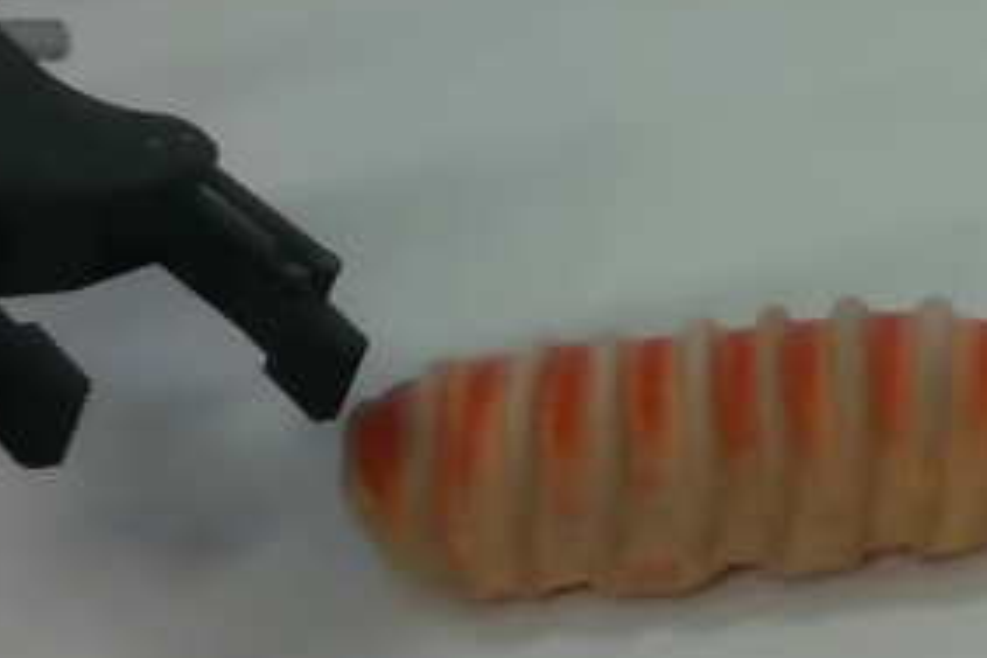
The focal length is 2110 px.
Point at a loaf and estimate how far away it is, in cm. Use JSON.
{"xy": [785, 446], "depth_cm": 42.1}
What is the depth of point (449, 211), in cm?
64.0
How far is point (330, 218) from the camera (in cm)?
64.9
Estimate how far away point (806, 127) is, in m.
0.662
